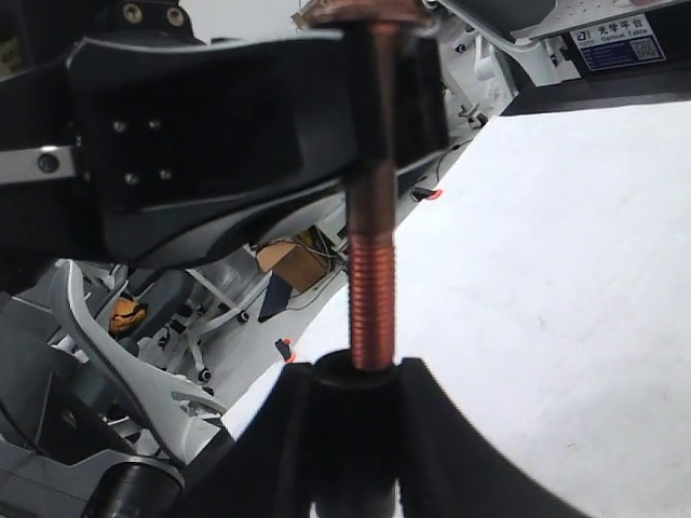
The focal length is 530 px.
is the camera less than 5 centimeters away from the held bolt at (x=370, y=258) No.
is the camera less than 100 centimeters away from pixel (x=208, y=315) No.
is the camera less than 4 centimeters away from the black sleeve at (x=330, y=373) No.
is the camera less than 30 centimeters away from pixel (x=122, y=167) Yes.
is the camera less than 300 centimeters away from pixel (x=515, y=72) Yes.
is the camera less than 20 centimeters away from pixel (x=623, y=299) No.
